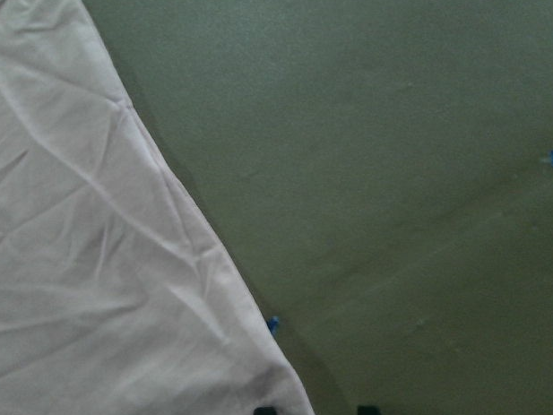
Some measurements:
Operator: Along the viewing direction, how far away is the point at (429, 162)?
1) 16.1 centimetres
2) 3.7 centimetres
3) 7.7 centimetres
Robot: 1
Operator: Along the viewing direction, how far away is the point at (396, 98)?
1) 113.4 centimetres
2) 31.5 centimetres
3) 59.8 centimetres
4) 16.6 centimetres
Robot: 4
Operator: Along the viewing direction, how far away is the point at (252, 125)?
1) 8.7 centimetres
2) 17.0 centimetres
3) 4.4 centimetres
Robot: 2
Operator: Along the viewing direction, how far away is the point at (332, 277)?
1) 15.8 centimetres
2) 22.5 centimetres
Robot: 1
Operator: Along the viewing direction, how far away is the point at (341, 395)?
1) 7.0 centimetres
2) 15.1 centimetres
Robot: 2
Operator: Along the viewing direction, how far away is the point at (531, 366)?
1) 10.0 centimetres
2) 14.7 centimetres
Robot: 2
